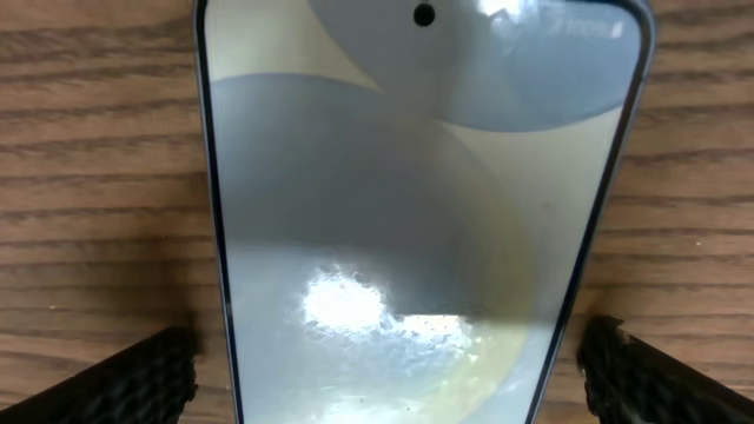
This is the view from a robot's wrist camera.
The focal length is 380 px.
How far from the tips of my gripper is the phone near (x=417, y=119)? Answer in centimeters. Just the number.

5.7

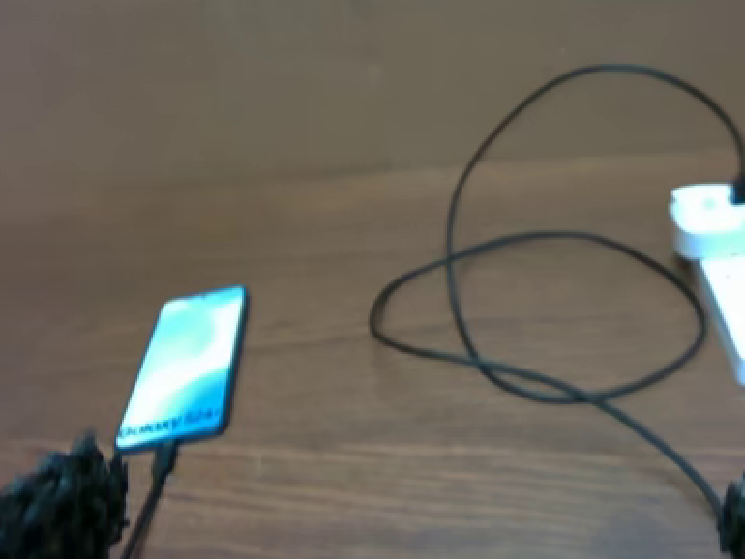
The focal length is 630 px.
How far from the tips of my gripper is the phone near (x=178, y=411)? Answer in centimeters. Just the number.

38.9

